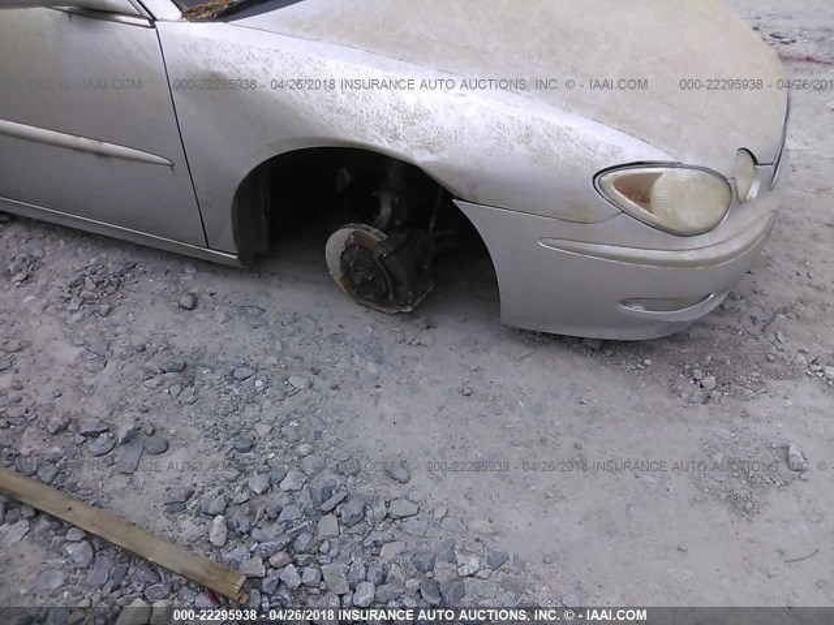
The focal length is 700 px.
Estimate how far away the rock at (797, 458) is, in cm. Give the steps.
Opposite edges: (796, 445), (796, 472)
Real size ≈ 8.3 cm
Apparent size = 472 − 445 = 27 px
Distance = focal length × real size / apparent size = 700 × 8.3 / 27 = 215.2 cm
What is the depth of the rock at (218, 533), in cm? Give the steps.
Opposite edges: (219, 514), (217, 547)
Real size ≈ 9.4 cm
Apparent size = √((219 − 217)² + (547 − 514)²) = 33 px
Distance = focal length × real size / apparent size = 700 × 9.4 / 33 = 199.4 cm
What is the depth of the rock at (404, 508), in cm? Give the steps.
Opposite edges: (387, 508), (418, 508)
Real size ≈ 9.0 cm
Apparent size = 418 − 387 = 31 px
Distance = focal length × real size / apparent size = 700 × 9.0 / 31 = 203.2 cm
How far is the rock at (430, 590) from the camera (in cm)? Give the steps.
Opposite edges: (430, 578), (430, 605)
Real size ≈ 7.3 cm
Apparent size = 605 − 578 = 27 px
Distance = focal length × real size / apparent size = 700 × 7.3 / 27 = 189.3 cm
